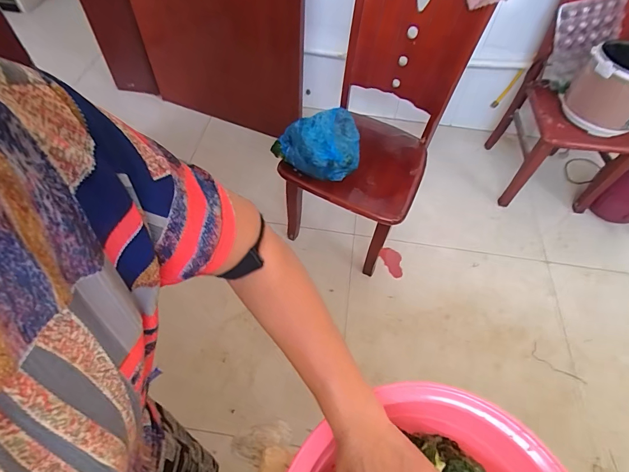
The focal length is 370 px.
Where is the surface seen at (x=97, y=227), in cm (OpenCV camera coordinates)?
(-12.3, -0.5, 21.1)

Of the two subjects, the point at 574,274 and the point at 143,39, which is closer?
the point at 574,274

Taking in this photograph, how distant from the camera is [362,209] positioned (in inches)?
45.69

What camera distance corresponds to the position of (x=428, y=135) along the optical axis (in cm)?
133.3

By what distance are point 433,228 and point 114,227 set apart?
1.608m

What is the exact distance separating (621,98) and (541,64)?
40.6 centimetres

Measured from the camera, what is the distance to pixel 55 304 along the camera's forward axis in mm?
192

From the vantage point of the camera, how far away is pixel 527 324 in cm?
143.8

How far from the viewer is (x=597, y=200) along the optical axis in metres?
1.719

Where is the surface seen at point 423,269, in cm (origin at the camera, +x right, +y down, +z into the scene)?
(46.1, 14.3, 157.8)

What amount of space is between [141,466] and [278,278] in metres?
0.266

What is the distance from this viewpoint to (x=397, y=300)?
148.1cm

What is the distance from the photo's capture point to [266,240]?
1.147ft

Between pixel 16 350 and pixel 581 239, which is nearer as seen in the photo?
pixel 16 350

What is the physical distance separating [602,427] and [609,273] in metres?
0.671

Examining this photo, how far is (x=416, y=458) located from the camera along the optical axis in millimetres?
336

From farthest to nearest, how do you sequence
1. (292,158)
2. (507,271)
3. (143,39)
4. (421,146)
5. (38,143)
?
(143,39) → (507,271) → (421,146) → (292,158) → (38,143)

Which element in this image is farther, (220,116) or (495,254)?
(220,116)

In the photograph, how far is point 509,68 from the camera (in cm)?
177.8

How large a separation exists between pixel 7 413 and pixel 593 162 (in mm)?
2424

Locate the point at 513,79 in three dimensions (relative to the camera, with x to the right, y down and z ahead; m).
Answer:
(0.975, -0.766, 1.827)

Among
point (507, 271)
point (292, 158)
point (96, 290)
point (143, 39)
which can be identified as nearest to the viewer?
point (96, 290)

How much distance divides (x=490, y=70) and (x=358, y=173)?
1.020 meters
